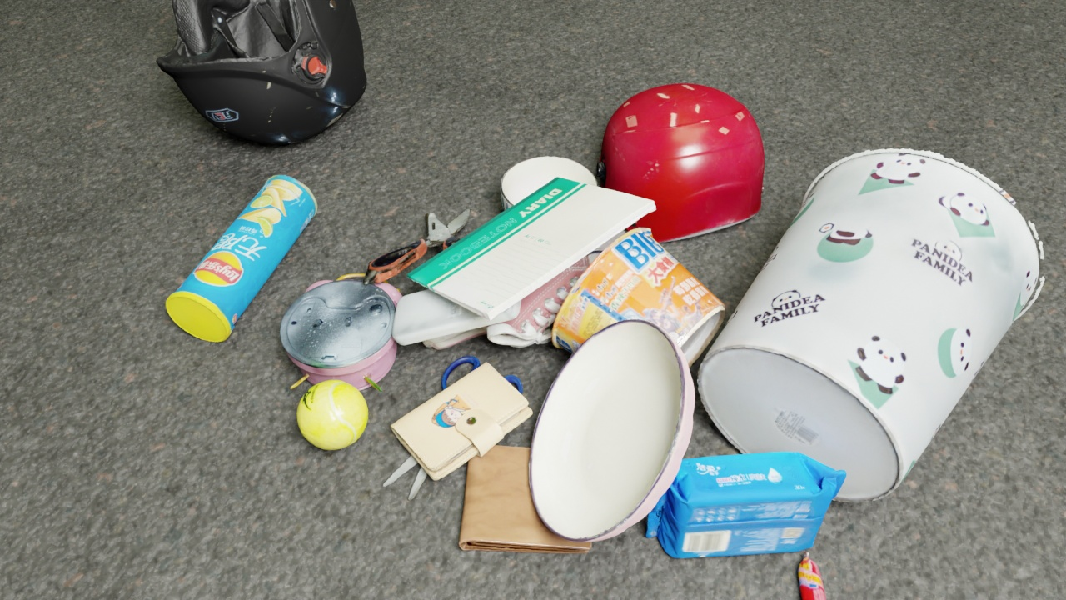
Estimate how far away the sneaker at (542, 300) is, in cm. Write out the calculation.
Opposite edges: (424, 344), (620, 235)
Physical size across the view ~ 23.1 cm
Apparent size = sqrt((620 - 424)**2 + (344 - 235)**2) = 224 px
Focal length ~ 760 px
Depth = focal length * physical size / apparent size = 760 * 23.1 / 224 = 78.4 cm
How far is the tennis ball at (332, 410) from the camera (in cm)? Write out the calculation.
Opposite edges: (296, 415), (368, 415)
Physical size across the view ~ 6.8 cm
Apparent size = 368 - 296 = 72 px
Depth = focal length * physical size / apparent size = 760 * 6.8 / 72 = 71.8 cm
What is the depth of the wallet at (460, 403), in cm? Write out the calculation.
Opposite edges: (411, 456), (515, 388)
Physical size across the view ~ 11.7 cm
Apparent size = sqrt((515 - 411)**2 + (456 - 388)**2) = 124 px
Depth = focal length * physical size / apparent size = 760 * 11.7 / 124 = 71.7 cm
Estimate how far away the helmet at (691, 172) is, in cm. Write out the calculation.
Opposite edges: (597, 165), (764, 164)
Physical size across the view ~ 20.8 cm
Apparent size = sqrt((764 - 597)**2 + (165 - 164)**2) = 167 px
Depth = focal length * physical size / apparent size = 760 * 20.8 / 167 = 94.7 cm
